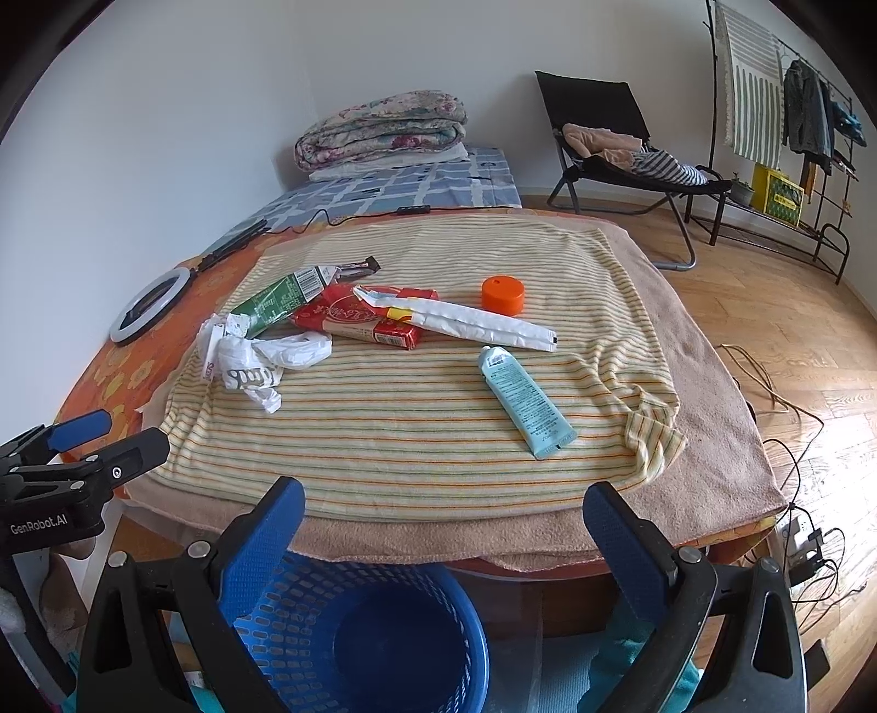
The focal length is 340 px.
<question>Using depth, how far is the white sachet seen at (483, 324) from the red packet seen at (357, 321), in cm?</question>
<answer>12.3</answer>
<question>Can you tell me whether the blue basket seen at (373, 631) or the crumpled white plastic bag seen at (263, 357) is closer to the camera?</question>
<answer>crumpled white plastic bag</answer>
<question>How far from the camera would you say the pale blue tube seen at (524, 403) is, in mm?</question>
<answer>252</answer>
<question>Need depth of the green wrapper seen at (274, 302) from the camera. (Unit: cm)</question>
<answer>31.0</answer>
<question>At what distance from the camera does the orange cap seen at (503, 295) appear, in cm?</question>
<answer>33.0</answer>
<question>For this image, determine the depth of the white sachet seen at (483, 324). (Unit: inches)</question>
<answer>11.9</answer>
